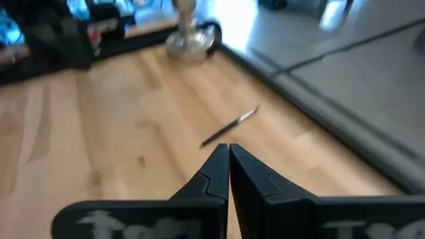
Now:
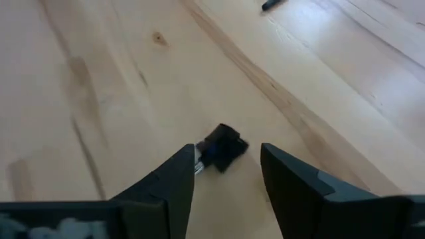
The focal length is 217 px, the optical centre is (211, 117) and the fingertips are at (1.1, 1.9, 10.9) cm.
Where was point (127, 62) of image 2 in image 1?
[123, 172]
